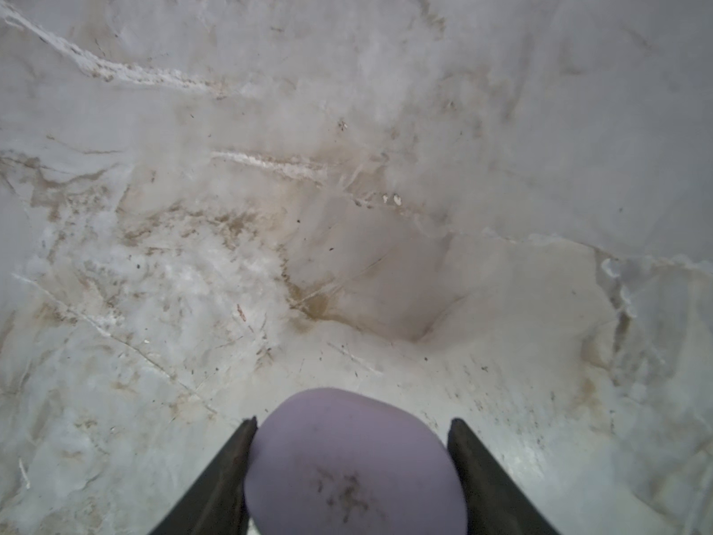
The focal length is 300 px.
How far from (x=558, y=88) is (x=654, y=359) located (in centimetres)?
11.4

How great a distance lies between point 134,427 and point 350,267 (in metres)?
0.153

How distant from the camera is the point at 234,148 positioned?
0.539 feet

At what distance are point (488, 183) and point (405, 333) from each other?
0.248ft

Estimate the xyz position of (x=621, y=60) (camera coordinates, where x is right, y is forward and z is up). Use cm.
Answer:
(11.4, 12.9, 8.3)

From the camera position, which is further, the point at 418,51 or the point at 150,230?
the point at 150,230

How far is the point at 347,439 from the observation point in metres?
0.080

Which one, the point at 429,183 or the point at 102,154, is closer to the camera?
the point at 429,183

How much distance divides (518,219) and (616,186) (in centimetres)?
4.0

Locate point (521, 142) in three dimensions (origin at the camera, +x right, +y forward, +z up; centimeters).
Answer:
(7.5, 13.6, 5.3)

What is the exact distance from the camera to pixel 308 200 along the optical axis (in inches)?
6.10

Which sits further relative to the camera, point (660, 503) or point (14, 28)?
point (14, 28)

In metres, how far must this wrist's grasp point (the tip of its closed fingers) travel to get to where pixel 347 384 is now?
0.053

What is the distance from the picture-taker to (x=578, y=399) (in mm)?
128

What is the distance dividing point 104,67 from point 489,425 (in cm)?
28.7

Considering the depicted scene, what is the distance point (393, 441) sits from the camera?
80 millimetres

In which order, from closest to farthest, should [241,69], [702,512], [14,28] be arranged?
[702,512]
[241,69]
[14,28]

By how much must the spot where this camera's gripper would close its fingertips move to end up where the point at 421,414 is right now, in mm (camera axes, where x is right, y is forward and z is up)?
(32, 45, -14)

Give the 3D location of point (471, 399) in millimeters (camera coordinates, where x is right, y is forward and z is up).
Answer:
(52, 136, -56)

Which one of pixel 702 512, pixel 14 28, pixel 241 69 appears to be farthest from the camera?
pixel 14 28

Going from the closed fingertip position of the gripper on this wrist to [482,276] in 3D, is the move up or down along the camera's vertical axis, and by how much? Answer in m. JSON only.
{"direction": "up", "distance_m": 0.046}

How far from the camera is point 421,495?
7.6cm

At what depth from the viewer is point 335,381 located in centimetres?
14.9

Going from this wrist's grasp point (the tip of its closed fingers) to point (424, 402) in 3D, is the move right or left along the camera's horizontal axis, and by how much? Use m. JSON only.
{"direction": "right", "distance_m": 0.033}

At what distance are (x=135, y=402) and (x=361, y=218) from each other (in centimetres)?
16.3

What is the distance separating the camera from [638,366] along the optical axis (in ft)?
0.409

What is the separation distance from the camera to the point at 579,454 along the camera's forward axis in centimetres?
12.8
